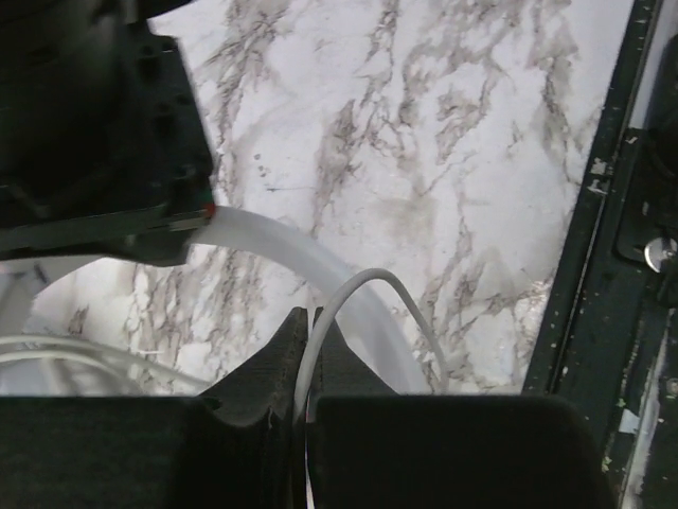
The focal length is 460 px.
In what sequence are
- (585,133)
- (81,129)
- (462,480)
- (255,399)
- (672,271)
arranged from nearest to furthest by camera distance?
(462,480) → (255,399) → (81,129) → (672,271) → (585,133)

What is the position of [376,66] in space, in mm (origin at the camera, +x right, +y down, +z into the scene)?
(35, -174, 424)

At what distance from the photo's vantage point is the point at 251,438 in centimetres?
4.6

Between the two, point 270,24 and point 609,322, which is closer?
point 609,322

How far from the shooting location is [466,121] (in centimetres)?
40.1

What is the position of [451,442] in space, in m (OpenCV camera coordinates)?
(0.008, 0.013, 0.032)

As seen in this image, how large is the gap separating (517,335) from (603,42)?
0.870 feet

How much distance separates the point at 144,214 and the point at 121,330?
13.21 inches

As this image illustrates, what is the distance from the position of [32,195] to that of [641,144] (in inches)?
16.74

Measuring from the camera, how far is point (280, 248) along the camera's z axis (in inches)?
7.77

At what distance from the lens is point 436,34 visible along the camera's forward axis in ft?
1.385

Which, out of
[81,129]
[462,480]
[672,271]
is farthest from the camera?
[672,271]

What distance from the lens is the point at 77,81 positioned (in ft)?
0.299

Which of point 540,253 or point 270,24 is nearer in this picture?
point 540,253

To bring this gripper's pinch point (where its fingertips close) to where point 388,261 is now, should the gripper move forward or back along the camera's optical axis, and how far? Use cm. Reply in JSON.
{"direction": "forward", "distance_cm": 23.7}

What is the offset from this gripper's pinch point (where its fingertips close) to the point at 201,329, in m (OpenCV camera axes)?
(-0.111, 0.044, 0.248)

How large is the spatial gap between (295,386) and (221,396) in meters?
0.015

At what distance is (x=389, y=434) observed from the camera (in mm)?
32

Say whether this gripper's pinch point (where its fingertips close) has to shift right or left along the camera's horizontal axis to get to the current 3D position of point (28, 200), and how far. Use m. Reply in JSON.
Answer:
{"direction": "left", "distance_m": 0.061}

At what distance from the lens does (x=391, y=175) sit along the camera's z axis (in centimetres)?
40.1

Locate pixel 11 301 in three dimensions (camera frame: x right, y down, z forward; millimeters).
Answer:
(-116, 17, 159)

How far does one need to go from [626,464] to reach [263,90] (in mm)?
430

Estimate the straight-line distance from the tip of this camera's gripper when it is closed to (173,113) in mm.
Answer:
74

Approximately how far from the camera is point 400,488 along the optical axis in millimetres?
30

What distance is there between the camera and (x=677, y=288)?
344 millimetres

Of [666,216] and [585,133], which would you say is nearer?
[666,216]

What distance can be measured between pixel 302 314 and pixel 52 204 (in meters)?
0.069
